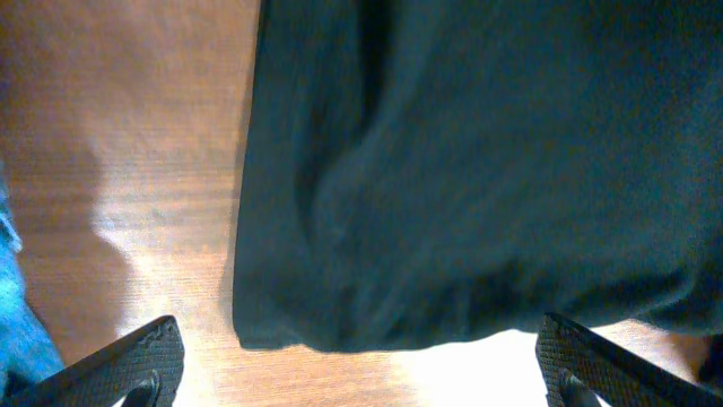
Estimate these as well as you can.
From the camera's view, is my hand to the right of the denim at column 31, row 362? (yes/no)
yes
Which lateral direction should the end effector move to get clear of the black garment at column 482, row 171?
left
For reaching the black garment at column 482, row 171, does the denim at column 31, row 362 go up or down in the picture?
up
